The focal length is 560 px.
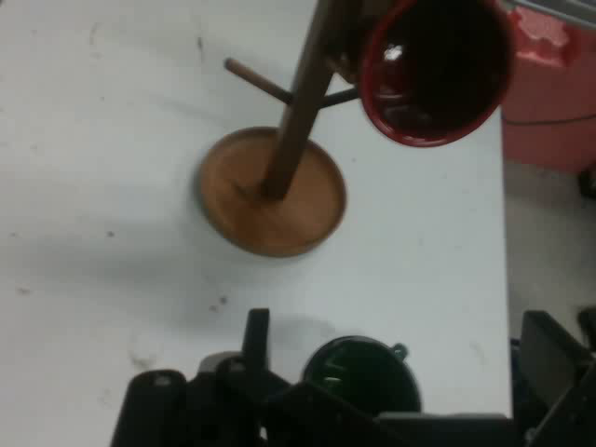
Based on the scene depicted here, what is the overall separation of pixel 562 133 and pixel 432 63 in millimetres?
1142

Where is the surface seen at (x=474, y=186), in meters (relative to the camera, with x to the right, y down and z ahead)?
(0.201, -0.041, 0.645)

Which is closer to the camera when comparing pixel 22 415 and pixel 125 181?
pixel 22 415

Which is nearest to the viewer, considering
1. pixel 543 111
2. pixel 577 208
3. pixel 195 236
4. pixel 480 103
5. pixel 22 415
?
pixel 480 103

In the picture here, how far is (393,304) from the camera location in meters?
0.541

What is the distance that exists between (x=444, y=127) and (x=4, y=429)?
37.9 cm

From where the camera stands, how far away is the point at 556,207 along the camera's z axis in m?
1.480

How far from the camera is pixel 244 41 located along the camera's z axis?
68.1 centimetres

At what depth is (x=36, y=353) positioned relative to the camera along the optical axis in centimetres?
44.4

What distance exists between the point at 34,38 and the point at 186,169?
0.735 feet

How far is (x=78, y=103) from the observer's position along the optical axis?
1.893 feet

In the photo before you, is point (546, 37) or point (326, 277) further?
point (546, 37)

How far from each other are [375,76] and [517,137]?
3.724ft

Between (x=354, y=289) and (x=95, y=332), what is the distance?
234mm

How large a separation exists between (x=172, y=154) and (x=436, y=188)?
289mm

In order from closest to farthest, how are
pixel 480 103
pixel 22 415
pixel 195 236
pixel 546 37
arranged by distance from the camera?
pixel 480 103 → pixel 22 415 → pixel 195 236 → pixel 546 37

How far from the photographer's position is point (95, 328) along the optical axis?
464 mm

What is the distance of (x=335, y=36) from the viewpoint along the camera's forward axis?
379 mm

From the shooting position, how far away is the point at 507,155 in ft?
4.935

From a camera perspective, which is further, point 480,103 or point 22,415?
point 22,415

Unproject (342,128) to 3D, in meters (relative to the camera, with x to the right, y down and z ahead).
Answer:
(0.050, -0.108, 0.643)

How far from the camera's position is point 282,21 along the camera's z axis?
2.351 feet

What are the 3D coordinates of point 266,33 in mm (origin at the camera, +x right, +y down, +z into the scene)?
(-39, -233, 697)
